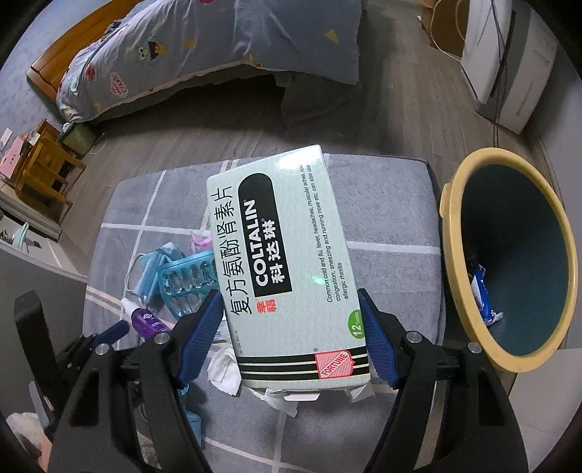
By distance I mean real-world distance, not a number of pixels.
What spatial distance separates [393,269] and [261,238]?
0.137m

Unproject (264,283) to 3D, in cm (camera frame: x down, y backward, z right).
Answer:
(2.2, -10.6, -1.1)

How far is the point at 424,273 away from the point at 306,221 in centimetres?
14.4

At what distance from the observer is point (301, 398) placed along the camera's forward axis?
100mm

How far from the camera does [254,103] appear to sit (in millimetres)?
668

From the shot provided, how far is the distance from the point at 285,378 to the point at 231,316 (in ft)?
0.140

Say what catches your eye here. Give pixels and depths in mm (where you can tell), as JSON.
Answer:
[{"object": "patterned duvet", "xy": [204, 47]}, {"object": "yellow-rimmed bin", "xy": [451, 226], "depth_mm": 156}, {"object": "pale green medicine box", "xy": [284, 261], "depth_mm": 105}, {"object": "white appliance", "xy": [509, 66]}]

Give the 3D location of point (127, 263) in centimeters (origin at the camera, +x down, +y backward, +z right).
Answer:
(3.6, -26.3, -23.4)

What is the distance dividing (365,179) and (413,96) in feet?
2.064

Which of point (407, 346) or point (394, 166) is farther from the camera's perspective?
point (394, 166)

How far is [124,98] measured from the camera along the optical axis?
653 millimetres

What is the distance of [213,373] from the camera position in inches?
7.20

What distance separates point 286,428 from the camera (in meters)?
0.155

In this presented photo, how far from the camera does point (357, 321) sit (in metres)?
0.092

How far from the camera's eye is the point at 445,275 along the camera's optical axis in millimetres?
169

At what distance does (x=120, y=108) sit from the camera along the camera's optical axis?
778mm

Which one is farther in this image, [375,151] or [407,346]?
[375,151]

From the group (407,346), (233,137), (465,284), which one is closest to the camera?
(407,346)
